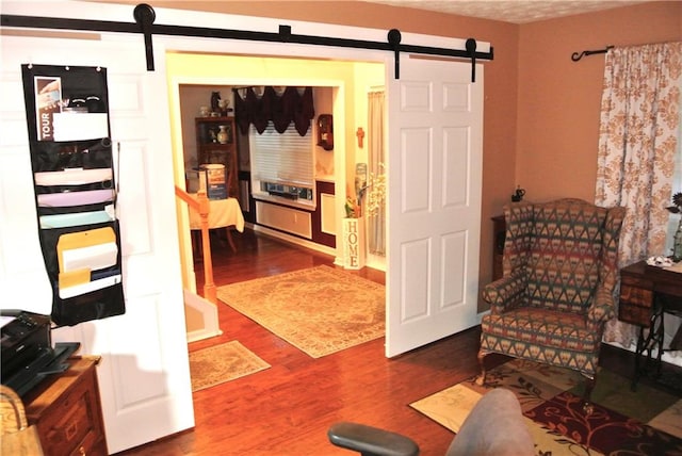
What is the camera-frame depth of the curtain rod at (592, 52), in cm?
392.2
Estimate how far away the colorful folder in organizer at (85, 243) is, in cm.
248.8
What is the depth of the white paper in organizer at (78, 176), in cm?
243.8
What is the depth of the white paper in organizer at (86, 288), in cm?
252.1
